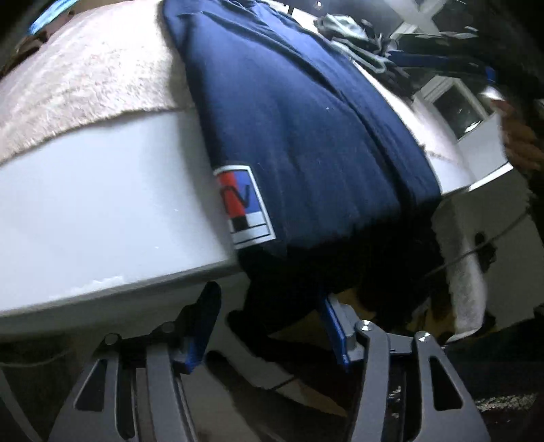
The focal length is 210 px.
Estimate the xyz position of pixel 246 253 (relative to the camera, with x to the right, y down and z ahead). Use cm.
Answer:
(-1.0, 1.0, 8.5)

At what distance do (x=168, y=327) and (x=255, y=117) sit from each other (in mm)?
108

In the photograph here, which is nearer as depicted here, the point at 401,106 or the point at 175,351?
the point at 175,351

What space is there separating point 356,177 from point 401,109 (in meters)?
0.311

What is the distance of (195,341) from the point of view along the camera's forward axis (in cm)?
6.5

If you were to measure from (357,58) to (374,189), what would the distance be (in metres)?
0.359

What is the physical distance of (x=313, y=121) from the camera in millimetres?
115

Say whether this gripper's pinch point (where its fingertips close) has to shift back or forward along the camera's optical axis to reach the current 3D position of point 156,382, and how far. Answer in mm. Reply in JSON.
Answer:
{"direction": "back", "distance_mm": 88}

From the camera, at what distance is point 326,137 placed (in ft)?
0.377

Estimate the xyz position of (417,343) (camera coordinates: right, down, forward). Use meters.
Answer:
(0.057, 0.045, 0.057)

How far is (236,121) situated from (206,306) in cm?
8.9

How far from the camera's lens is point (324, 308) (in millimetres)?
91

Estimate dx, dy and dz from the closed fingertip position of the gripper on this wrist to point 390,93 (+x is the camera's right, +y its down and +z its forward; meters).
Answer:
(0.234, -0.297, 0.163)

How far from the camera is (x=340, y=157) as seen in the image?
0.114 m

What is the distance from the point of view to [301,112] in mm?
115

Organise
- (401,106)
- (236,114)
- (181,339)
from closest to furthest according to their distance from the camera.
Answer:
1. (181,339)
2. (236,114)
3. (401,106)

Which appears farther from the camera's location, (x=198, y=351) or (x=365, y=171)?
(x=365, y=171)

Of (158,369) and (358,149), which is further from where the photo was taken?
(358,149)

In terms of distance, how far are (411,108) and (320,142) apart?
0.429 metres

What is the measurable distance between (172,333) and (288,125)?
0.118 m

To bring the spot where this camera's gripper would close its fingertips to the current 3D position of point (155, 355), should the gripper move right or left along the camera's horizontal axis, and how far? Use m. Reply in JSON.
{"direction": "left", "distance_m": 0.038}

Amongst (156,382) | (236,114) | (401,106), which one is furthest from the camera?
(401,106)

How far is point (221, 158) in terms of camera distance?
0.289 feet

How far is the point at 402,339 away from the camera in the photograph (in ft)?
0.213

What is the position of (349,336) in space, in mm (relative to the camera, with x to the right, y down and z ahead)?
(30, 41, 69)

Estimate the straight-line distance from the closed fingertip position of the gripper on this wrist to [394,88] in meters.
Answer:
0.465

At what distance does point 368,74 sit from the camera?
0.918 feet
